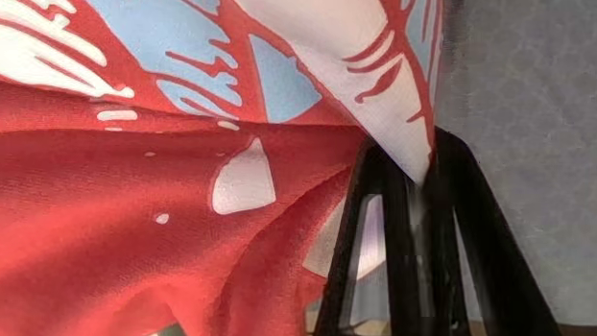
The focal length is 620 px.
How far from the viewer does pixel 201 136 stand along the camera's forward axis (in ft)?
0.426

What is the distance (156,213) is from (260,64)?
0.139ft

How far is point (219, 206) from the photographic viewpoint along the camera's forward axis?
0.131m

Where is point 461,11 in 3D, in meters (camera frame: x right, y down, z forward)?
(0.039, -0.038, 0.144)

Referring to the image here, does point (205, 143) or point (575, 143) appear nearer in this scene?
point (205, 143)

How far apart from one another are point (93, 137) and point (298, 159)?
0.043 metres

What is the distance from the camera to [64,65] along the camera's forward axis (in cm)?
11.8

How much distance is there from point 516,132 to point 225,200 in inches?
3.52

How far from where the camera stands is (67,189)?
131 millimetres

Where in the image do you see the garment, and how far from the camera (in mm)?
(31, 198), 133 mm

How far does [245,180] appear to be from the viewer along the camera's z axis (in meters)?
0.129

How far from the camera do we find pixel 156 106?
0.123 m

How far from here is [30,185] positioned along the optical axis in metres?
0.132

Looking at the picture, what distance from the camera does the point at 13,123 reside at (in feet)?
0.422

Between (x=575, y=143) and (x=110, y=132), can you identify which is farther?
(x=575, y=143)

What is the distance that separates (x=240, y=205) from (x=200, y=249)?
13 mm

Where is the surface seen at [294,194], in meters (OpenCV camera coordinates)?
(-0.001, 0.005, 0.128)

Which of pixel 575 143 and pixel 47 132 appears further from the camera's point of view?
pixel 575 143
